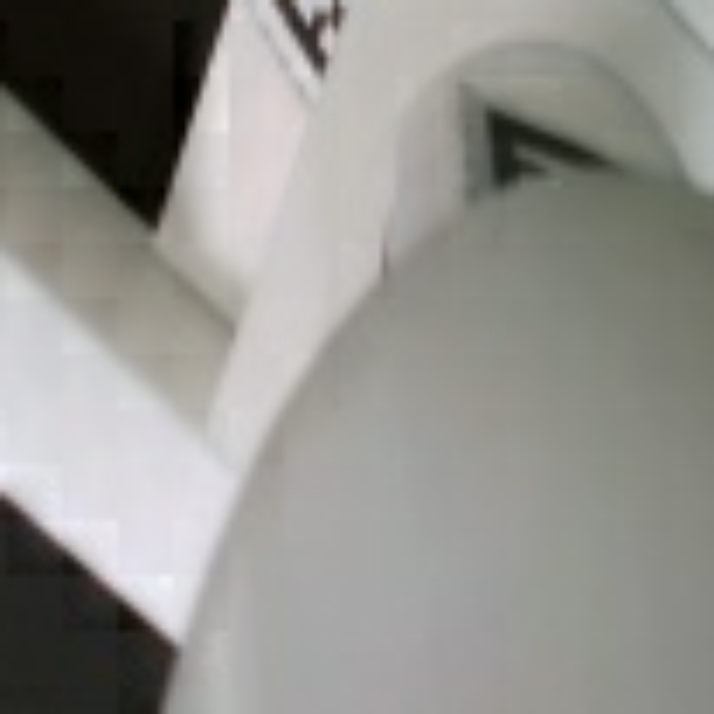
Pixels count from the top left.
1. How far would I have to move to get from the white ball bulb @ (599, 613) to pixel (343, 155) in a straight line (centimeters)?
Around 7.3 centimeters.
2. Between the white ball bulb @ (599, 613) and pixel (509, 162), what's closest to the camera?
The white ball bulb @ (599, 613).
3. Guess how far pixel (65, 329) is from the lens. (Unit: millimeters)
Around 178 millimeters.
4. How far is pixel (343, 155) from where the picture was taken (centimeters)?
Around 13.2 centimeters.
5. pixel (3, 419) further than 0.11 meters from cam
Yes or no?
Yes.
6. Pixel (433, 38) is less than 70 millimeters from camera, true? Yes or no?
No.
